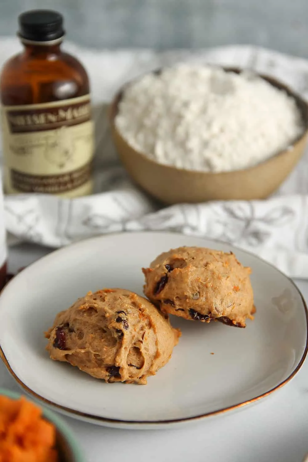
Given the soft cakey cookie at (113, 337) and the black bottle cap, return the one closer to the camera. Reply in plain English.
Looks like the soft cakey cookie.
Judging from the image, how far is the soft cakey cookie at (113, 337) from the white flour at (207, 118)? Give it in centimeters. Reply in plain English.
Best guess: 19.1 cm.
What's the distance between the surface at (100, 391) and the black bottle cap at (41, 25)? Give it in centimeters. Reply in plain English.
Around 22.1 cm.
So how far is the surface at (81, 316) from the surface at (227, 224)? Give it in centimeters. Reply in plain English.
They're about 15.7 cm apart.
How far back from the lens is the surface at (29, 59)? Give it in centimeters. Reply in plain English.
50.7 cm or so.
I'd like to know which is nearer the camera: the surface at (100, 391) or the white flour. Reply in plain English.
The surface at (100, 391) is the nearer one.
